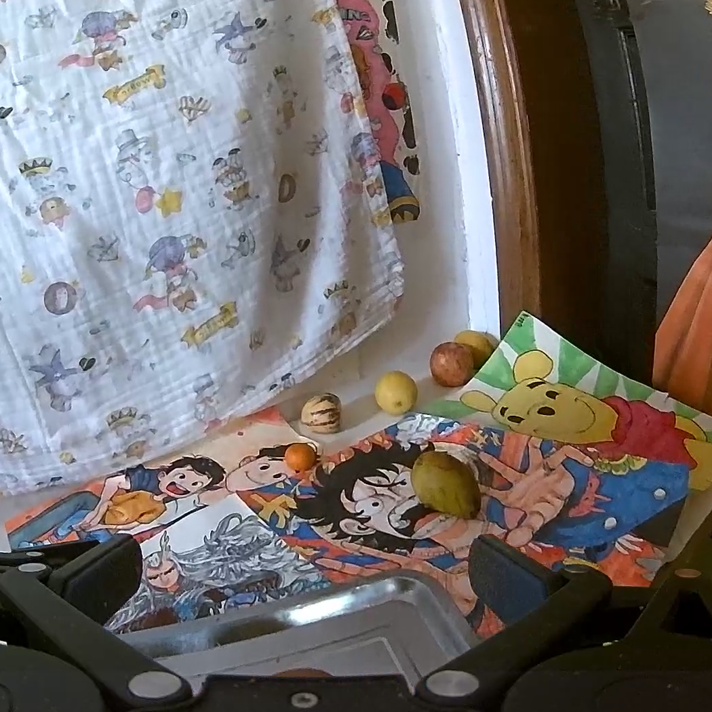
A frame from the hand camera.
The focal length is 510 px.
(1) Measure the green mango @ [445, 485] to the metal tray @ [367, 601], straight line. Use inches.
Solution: 5.3 inches
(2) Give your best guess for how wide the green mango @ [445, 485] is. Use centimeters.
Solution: 6.9 centimeters
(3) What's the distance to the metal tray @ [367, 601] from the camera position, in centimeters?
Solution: 37.0 centimeters
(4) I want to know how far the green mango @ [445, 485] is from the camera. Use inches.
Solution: 17.4 inches
